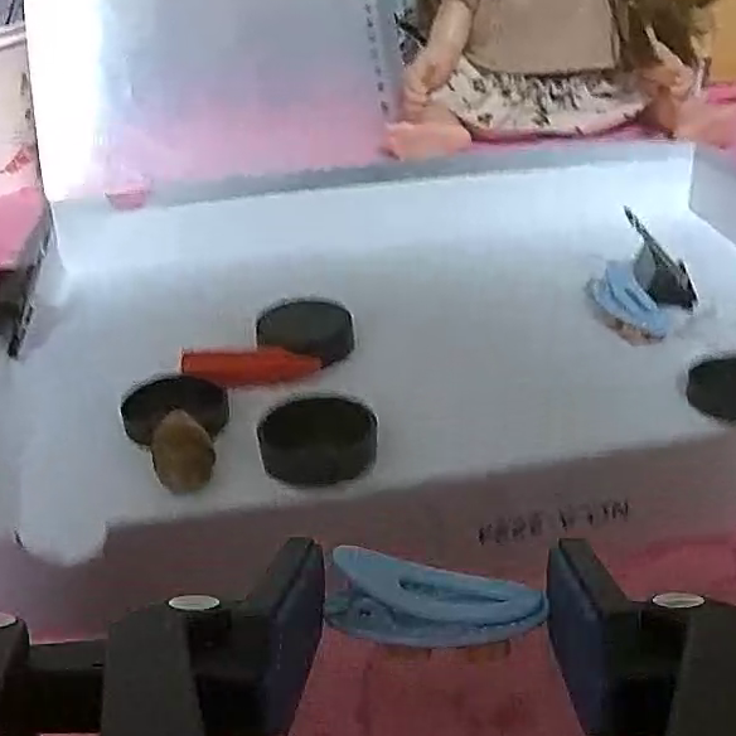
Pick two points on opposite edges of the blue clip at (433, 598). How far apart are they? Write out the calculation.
Real span ~ 1.3 cm
Opposite edges: (423, 649), (440, 570)
Span in the image = sqrt((440 - 423)**2 + (649 - 570)**2) = 81 px
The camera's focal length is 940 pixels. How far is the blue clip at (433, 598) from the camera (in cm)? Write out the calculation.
Depth = focal length * real span / span in the image = 940 * 1.3 / 81 = 15.1 cm
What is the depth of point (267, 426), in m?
0.26
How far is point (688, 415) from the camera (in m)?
0.28
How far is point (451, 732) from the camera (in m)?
0.18
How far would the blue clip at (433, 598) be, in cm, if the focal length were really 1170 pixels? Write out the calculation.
Depth = focal length * real span / span in the image = 1170 * 1.3 / 81 = 18.8 cm
